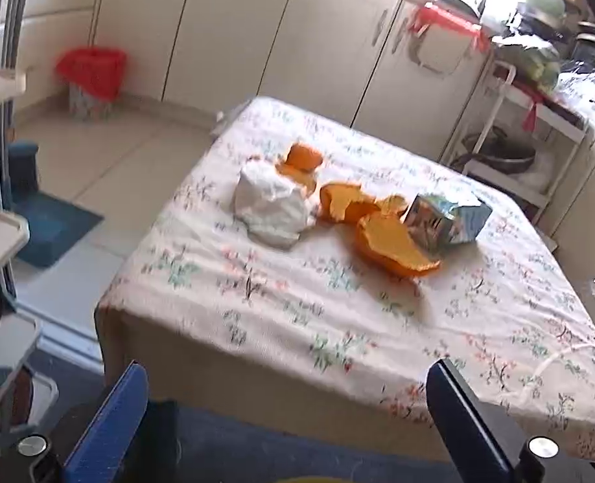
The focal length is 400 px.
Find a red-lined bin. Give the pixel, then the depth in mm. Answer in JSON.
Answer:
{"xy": [90, 79], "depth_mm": 1196}

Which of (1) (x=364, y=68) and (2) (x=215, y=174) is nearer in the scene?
(2) (x=215, y=174)

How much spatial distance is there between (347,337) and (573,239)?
1.179 metres

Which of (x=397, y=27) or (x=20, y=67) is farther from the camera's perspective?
(x=397, y=27)

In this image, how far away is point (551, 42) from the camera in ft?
4.621

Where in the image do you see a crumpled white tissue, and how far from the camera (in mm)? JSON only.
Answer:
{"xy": [275, 209], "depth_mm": 330}

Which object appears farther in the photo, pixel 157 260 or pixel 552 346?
pixel 552 346

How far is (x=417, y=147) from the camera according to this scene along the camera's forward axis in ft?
4.749

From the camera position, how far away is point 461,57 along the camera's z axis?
3.838ft

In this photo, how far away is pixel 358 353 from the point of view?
0.800ft

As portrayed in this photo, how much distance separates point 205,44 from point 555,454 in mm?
1544

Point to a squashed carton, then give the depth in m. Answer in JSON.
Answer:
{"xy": [446, 219], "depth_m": 0.377}

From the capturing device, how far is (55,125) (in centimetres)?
122.2

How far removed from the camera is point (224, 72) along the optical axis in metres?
1.391

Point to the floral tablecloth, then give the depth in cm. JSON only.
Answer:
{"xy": [352, 316], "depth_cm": 27.5}

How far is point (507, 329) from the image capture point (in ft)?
1.063

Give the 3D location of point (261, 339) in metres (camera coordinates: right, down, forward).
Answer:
(-0.021, 0.057, 0.227)

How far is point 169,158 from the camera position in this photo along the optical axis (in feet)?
4.151

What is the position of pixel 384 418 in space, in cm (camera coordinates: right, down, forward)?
(5.4, 10.8, 22.4)

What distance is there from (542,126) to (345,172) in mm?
1207

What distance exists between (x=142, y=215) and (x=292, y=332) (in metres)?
0.852
